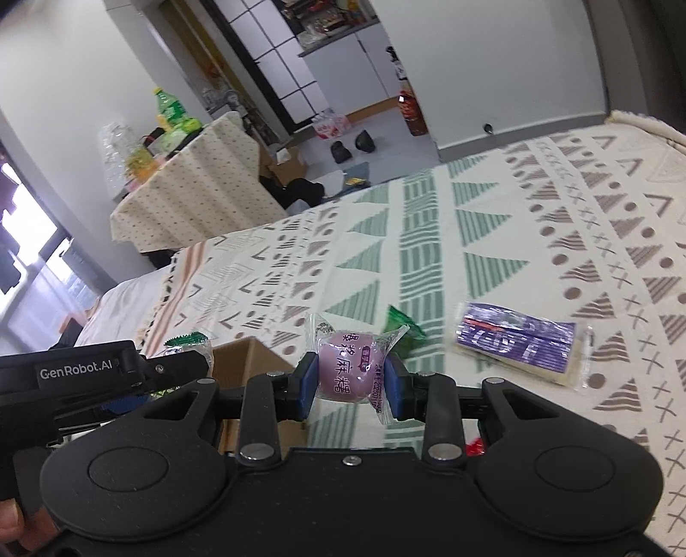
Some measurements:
i need the depth for point [258, 436]
a) 0.17 m
b) 0.04 m
c) 0.10 m
d) 0.06 m
Answer: d) 0.06 m
Find which of point [134, 380] and point [219, 96] lies farther from the camera.
a) point [134, 380]
b) point [219, 96]
Answer: b) point [219, 96]
the depth at point [287, 59]?
a) 1.29 m
b) 2.53 m
c) 4.97 m
d) 0.66 m
Answer: b) 2.53 m
Between point [303, 30] and point [508, 447], how far is it?
a) 1.61 m
b) 3.25 m
Answer: b) 3.25 m
How far off is point [327, 100] from whoever took this picture?
a) 2.40 m
b) 4.53 m
Answer: a) 2.40 m
Estimate the camera's range to point [303, 30].
a) 8.76 m
b) 1.14 m
c) 4.44 m
d) 2.25 m
Answer: d) 2.25 m
